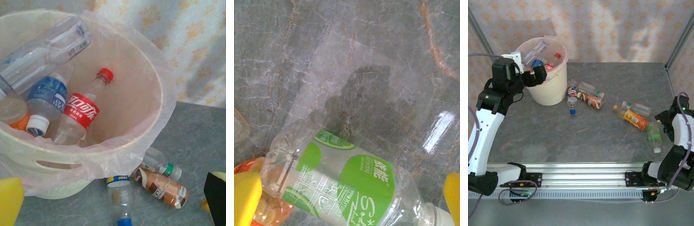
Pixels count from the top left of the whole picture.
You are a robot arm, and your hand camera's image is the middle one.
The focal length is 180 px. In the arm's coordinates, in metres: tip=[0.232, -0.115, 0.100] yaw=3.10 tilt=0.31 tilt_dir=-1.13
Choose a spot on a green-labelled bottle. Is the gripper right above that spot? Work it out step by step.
Green-labelled bottle: pixel (355, 181)
Where the gripper would land: (365, 131)
Error right in the picture ≈ -0.003 m
Error up in the picture ≈ -0.020 m
Picture right, in the arm's axes = (cos(yaw), sin(yaw)) = (cos(3.10), sin(3.10)) = (-0.999, 0.042)
Picture up, in the arm's axes = (-sin(yaw), cos(yaw)) = (-0.042, -0.999)
Move = error right * picture right + error up * picture up = -0.003 * (-0.999, 0.042) + (-0.020) * (-0.042, -0.999) = (0.004, 0.020) m
Target = tip + move = (0.232, -0.115) + (0.004, 0.020) = (0.236, -0.095) m
Distance to move = sqrt(0.004^2 + 0.020^2) = 0.02040 m
Lined up (within 0.02 m)? 0.02040 >= 0.02, so no
